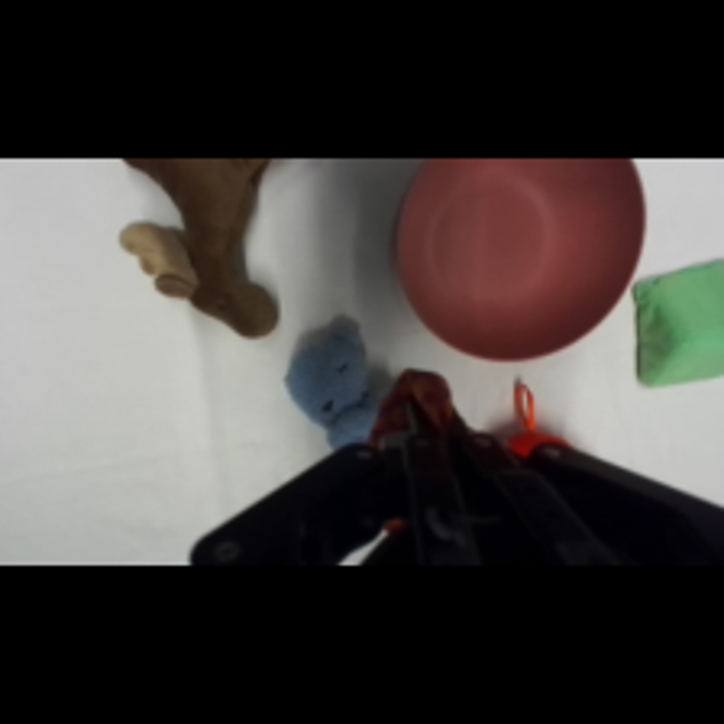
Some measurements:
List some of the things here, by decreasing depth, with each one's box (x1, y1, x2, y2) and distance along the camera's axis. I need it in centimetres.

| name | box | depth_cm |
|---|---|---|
| pink bowl | [398, 158, 646, 362] | 33.4 |
| red object with loop | [507, 385, 569, 459] | 33.4 |
| green block | [634, 262, 724, 388] | 31.3 |
| blue plush toy | [288, 320, 388, 449] | 31.1 |
| brown plush toy | [123, 158, 278, 339] | 27.4 |

